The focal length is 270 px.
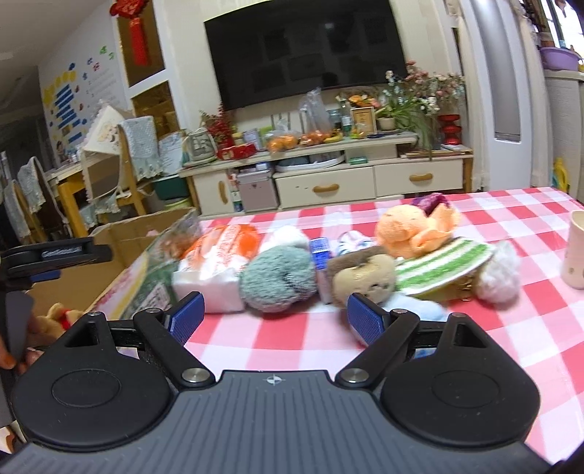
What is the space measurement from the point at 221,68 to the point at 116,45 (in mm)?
1200

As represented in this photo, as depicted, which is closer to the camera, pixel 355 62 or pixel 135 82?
pixel 355 62

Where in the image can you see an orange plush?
(412,228)

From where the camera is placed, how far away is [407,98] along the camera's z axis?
4.227ft

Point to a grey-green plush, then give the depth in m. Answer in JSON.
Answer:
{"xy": [279, 279], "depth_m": 0.285}

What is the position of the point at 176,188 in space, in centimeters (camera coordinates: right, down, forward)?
(-73.7, -30.0, 185.3)

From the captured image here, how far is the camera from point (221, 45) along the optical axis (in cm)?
148.4

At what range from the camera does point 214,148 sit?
1.702 m

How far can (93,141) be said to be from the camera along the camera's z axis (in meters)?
1.399

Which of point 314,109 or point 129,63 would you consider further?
point 129,63

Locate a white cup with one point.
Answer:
[577,252]

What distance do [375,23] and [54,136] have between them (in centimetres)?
360.2

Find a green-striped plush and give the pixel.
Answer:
(444, 264)

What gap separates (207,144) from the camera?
1718 mm

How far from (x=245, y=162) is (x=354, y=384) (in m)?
1.557

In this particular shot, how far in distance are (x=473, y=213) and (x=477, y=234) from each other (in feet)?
0.253

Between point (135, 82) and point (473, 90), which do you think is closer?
point (473, 90)

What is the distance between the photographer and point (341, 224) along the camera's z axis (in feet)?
1.531

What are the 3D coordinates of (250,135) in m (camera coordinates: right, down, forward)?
(-0.175, -0.586, 1.614)

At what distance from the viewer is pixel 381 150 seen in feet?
4.423

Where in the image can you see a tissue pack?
[219, 255]

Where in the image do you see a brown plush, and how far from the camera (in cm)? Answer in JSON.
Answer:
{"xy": [365, 279], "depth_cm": 23.5}

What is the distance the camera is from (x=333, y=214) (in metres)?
0.514
